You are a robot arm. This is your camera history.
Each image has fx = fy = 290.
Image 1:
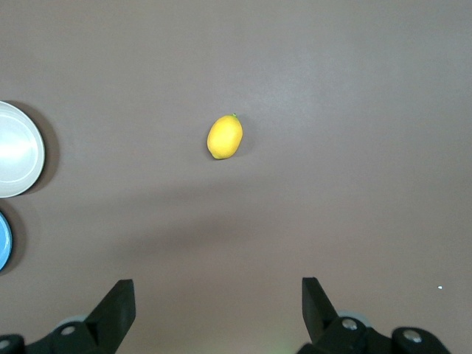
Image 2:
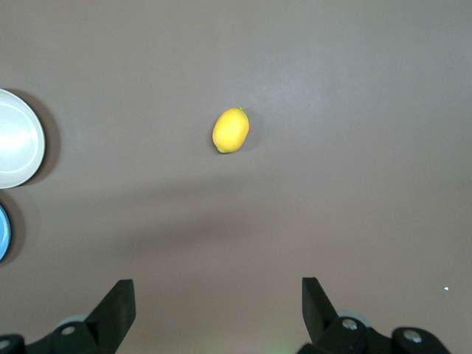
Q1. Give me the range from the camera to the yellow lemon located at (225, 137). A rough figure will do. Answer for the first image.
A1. Roughly 529 millimetres.

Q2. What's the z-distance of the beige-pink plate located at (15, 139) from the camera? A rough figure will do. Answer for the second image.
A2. Roughly 565 millimetres.

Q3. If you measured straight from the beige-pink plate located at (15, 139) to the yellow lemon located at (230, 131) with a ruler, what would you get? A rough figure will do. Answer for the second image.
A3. Roughly 435 millimetres.

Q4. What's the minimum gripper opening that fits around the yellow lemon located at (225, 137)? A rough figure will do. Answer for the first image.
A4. Roughly 75 millimetres.

